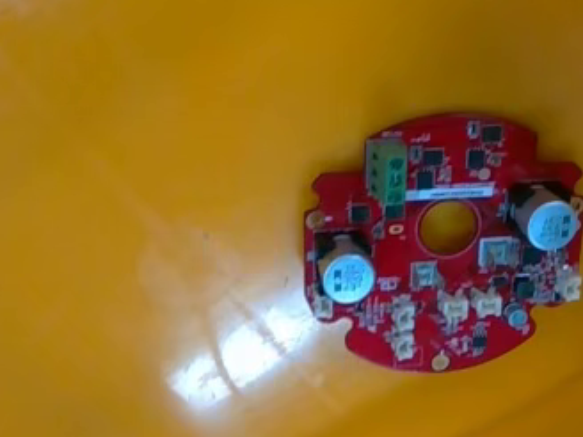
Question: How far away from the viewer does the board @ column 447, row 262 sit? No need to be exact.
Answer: It's about 22 centimeters away.

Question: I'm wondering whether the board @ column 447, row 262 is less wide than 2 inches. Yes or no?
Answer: no

